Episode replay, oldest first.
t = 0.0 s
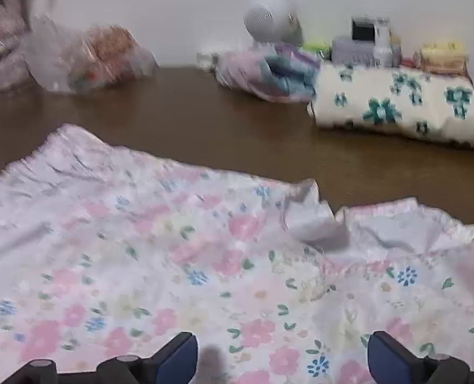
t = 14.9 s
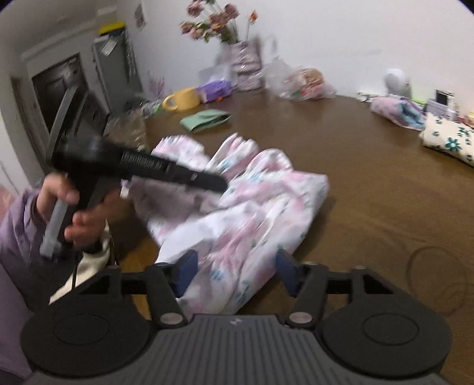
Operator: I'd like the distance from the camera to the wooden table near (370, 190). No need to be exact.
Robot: The camera is 10 inches from the wooden table near (370, 190).
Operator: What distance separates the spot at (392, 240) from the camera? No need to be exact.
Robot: It's about 7 inches away.
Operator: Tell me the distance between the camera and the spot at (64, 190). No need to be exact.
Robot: Roughly 7 inches.
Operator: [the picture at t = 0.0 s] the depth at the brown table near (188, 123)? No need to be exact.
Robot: I'd estimate 17 inches.
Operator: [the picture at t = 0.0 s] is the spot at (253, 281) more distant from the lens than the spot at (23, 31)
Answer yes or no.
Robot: no
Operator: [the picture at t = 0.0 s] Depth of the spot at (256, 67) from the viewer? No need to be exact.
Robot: The camera is 18 inches from the spot at (256, 67).
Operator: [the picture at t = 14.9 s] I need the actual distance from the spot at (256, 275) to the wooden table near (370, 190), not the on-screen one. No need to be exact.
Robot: approx 8 inches
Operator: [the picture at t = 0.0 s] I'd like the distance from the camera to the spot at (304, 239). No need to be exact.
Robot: That's 8 inches.
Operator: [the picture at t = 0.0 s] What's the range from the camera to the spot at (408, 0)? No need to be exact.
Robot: It's about 21 inches away.
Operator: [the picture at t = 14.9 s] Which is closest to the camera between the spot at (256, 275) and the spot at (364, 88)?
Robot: The spot at (256, 275) is closer.
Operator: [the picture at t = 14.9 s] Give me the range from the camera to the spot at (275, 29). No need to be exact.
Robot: 29 inches or so.
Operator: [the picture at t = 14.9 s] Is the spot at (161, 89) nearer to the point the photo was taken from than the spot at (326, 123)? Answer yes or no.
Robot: no
